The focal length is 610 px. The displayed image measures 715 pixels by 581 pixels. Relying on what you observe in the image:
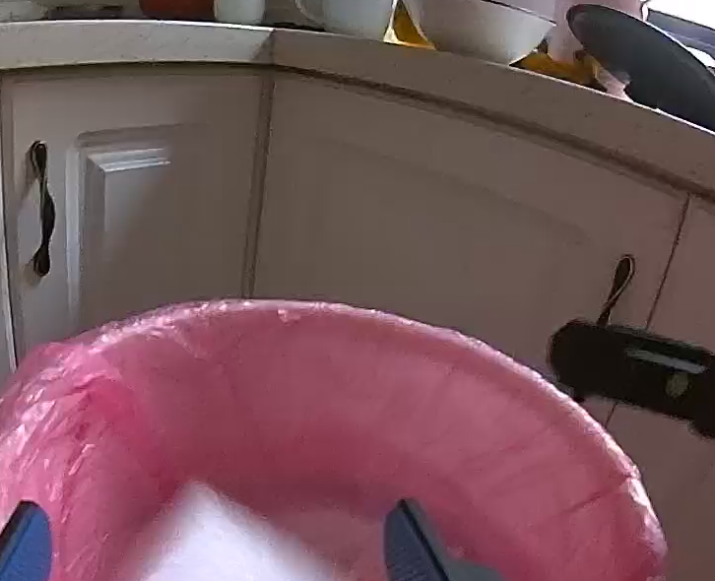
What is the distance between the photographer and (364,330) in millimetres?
296

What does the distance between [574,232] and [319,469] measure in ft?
0.914

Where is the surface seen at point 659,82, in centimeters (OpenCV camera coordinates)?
(33.7, -22.7, 57.5)

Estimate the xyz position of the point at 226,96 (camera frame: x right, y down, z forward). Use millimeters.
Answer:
(-129, -204, 603)

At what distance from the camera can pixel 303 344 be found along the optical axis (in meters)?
0.294

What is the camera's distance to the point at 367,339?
297 mm

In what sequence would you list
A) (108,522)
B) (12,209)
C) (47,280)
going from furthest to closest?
(47,280)
(12,209)
(108,522)

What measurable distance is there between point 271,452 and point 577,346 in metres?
0.200

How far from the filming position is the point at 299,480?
1.061ft

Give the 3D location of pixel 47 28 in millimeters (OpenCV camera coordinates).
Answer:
(-235, -222, 413)

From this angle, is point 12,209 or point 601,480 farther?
point 12,209

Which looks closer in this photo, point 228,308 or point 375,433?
point 228,308

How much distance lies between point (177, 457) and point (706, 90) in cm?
59.3

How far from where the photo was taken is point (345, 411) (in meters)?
0.311

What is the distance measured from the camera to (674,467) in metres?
0.433

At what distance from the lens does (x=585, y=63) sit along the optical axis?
2.264 feet

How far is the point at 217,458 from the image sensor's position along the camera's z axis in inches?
11.56

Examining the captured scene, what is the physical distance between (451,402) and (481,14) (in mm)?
342

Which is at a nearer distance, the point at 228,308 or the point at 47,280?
the point at 228,308

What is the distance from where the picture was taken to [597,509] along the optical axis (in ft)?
0.723

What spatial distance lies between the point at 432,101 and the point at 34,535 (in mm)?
489

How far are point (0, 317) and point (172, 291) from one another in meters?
0.202

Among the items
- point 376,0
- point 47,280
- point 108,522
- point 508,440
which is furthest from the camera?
point 376,0
